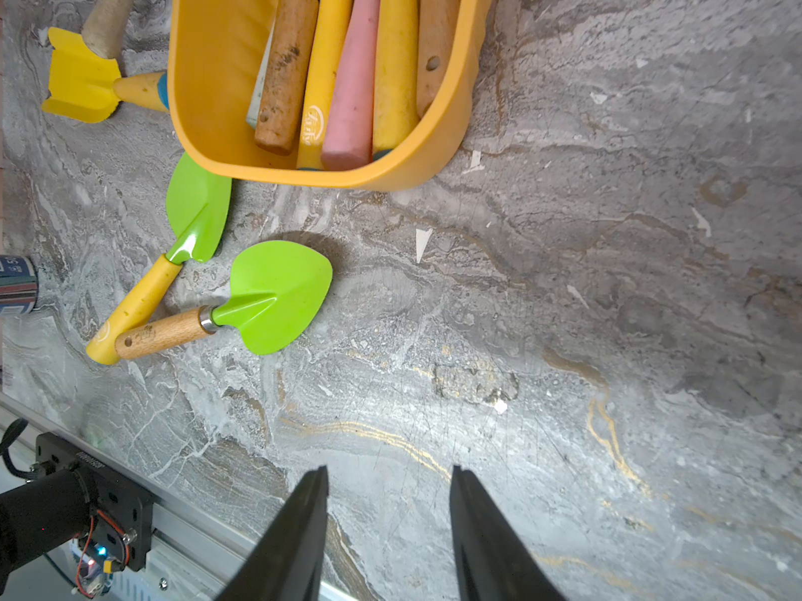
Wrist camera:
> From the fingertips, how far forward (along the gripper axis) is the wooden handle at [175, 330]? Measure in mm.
152 millimetres.
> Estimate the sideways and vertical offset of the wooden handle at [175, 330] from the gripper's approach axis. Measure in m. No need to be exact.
0.16 metres to the left, 0.05 metres down.
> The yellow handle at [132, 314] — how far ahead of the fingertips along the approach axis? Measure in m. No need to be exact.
0.17 metres.
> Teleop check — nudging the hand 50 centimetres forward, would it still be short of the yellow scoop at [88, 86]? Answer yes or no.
No.
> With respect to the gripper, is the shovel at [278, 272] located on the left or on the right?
Left.
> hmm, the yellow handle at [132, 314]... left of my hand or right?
Left.
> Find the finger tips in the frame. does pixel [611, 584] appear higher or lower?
Lower.
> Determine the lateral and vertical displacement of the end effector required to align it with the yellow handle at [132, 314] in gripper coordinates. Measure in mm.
211 millimetres to the left, 45 millimetres down.
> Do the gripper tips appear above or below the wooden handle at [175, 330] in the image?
Below.
